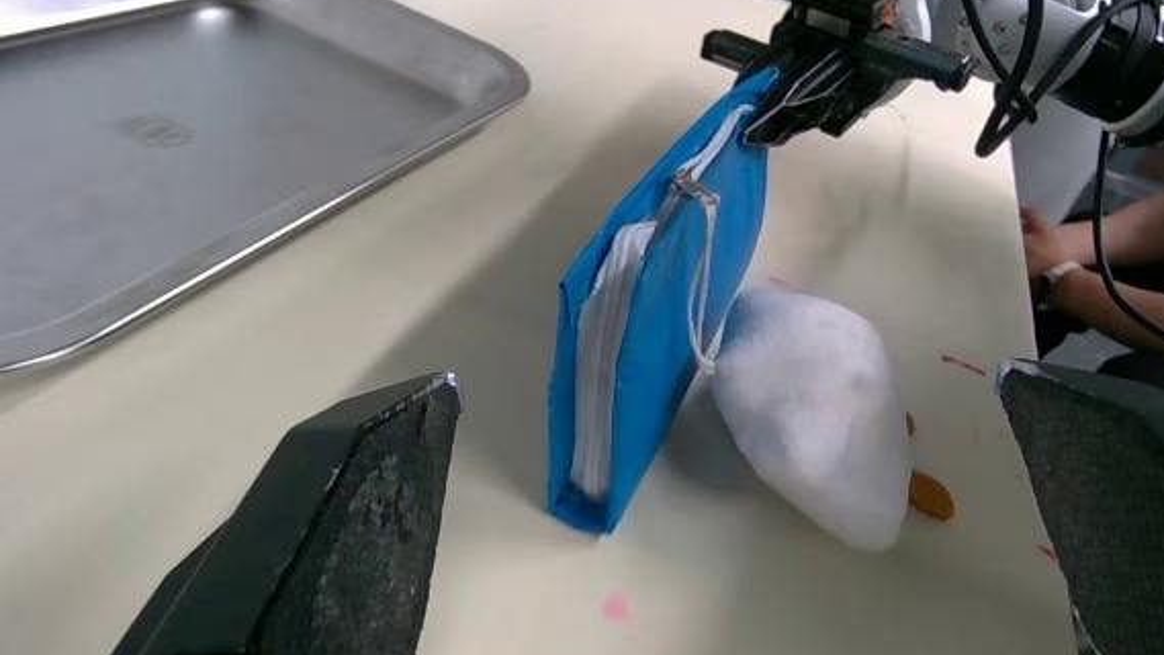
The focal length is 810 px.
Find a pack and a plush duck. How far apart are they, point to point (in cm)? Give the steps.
Pack: at (659, 314), depth ~ 21.1 cm
Plush duck: at (813, 408), depth ~ 22.7 cm
Difference across the image ~ 5.1 cm
Depth difference = 22.7 - 21.1 = 1.6 cm
Total distance = sqrt(difference across the image**2 + depth difference**2) = sqrt(5.1**2 + 1.6**2) = 5.3 cm
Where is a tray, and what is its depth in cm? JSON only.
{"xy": [207, 129], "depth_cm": 33.2}
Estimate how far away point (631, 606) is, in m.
0.212
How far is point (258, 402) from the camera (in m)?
0.229
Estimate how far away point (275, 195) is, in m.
0.307
